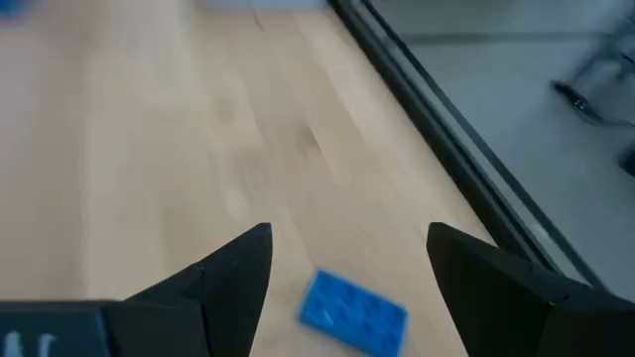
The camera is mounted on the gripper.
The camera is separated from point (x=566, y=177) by 161.5cm.
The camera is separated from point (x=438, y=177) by 29.9cm.
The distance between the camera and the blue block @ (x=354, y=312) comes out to 19.5cm.
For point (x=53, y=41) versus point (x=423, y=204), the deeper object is point (x=53, y=41).
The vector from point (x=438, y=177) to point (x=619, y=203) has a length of 186.6cm.
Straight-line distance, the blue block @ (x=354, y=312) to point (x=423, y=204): 12.3cm.
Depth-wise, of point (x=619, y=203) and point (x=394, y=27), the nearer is point (x=619, y=203).
